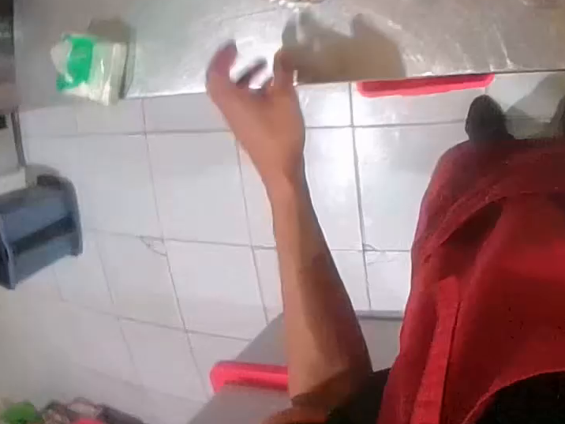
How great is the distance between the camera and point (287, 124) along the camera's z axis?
1.502 feet

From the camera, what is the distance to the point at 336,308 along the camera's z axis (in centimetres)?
46.3

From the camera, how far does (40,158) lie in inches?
79.26

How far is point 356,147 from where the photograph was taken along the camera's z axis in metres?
1.497

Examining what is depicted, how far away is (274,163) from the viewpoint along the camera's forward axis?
0.460 metres

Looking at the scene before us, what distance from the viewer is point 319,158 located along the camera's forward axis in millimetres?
1580

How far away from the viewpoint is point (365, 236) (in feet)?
5.102

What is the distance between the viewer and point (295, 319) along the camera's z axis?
455mm

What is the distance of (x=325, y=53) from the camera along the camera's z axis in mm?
559
